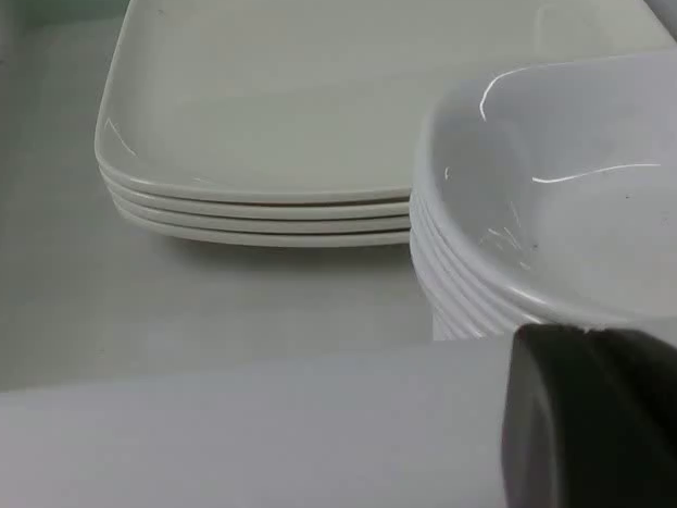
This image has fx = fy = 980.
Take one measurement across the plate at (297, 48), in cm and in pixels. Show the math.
Physical size ≈ 23.7 cm
Opposite edges: (102, 103), (660, 26)
Size in the image = sqrt((660 - 102)^2 + (103 - 26)^2) = 563 px
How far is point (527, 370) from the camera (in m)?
0.11
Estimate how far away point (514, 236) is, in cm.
24.8
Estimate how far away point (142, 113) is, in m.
0.42
